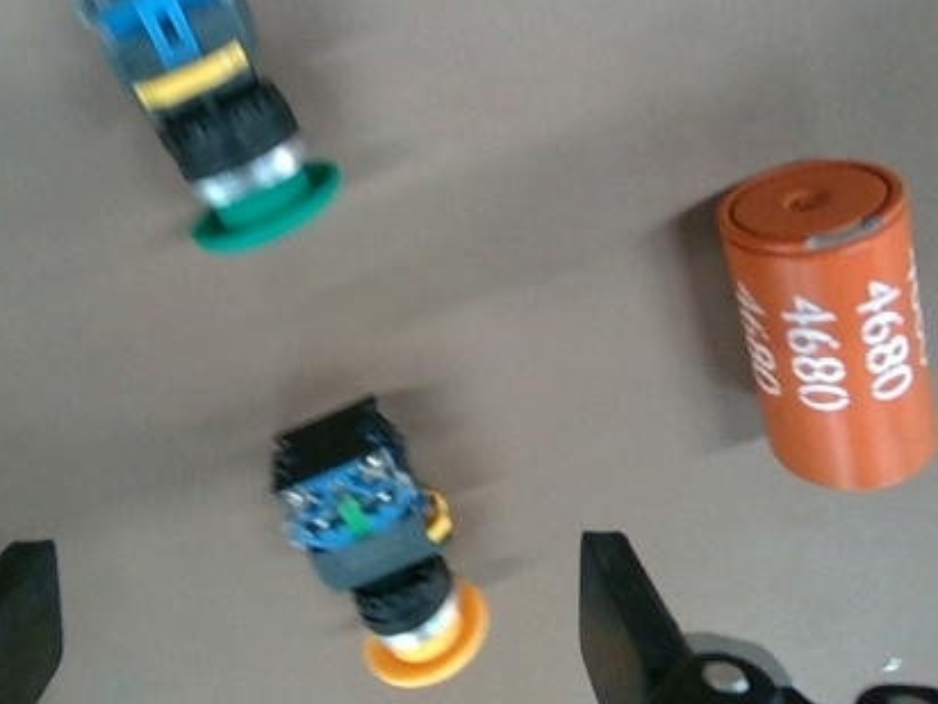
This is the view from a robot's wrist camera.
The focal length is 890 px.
- in gripper frame, up/down to the orange cylinder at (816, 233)?
- Shift 0.055 metres up to line up.
- How far ahead of the fingertips, along the gripper's axis, is the orange cylinder?
- Roughly 0.055 metres ahead of the tips.
- left or right for the orange cylinder
- Easy: right.
